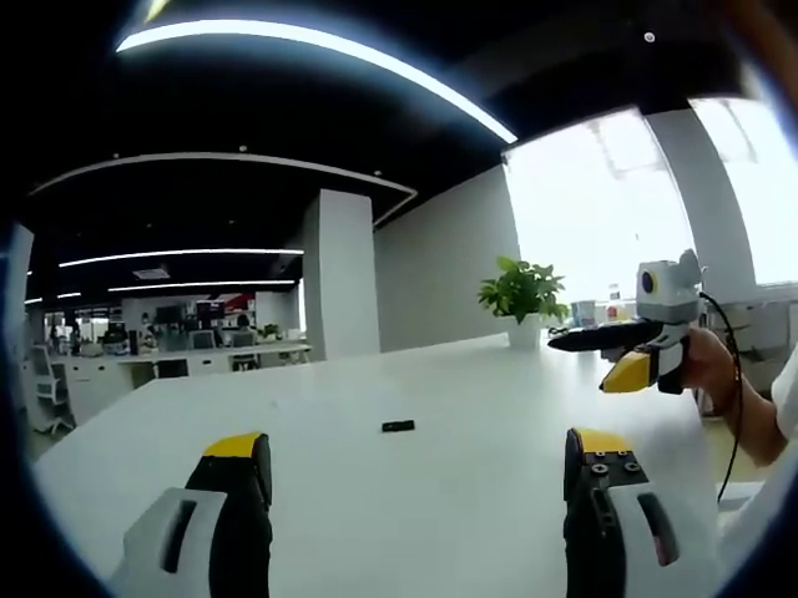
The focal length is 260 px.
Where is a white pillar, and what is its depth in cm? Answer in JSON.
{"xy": [339, 236], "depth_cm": 284.3}
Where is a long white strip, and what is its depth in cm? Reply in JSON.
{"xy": [226, 283], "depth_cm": 490.2}
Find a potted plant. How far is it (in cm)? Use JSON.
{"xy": [521, 293], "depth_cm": 92.2}
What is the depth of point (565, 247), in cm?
204.6
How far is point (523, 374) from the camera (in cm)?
53.3
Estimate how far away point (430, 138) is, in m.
2.315
